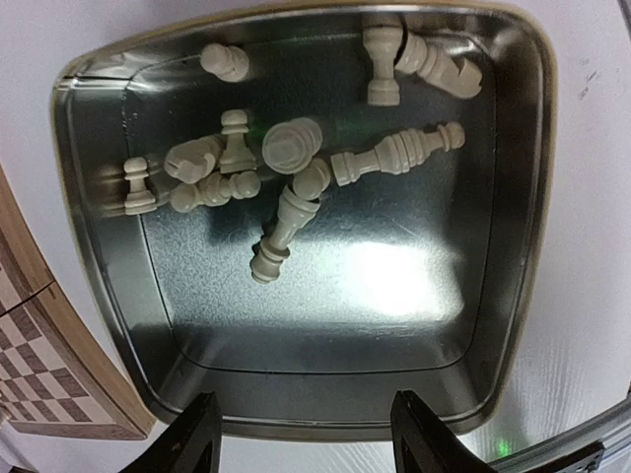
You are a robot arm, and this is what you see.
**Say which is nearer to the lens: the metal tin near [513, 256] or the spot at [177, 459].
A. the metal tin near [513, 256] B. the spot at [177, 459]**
B. the spot at [177, 459]

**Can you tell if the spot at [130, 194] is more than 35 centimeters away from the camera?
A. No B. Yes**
A. No

